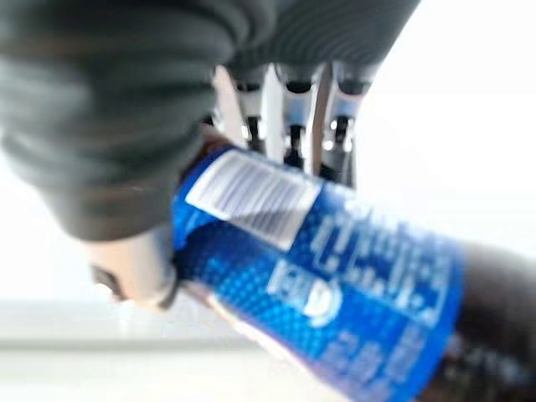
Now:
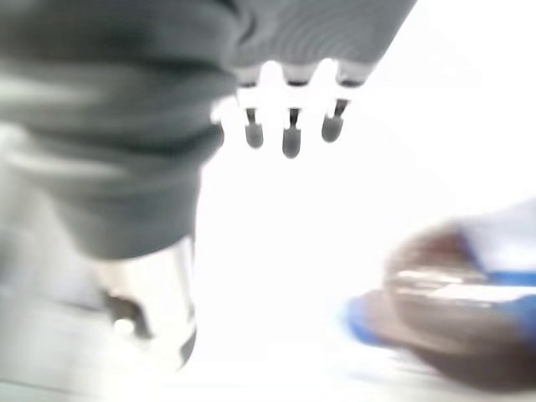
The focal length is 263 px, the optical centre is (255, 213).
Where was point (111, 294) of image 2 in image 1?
on the gripper
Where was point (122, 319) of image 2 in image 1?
on the gripper
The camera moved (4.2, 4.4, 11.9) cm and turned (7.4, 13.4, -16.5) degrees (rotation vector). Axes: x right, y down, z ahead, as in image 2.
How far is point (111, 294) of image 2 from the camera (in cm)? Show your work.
In image 1: it moves with the camera, so can't triangulate
Depth: about 8.2 cm
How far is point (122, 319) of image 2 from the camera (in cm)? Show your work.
In image 1: it moves with the camera, so can't triangulate
Depth: about 8.9 cm
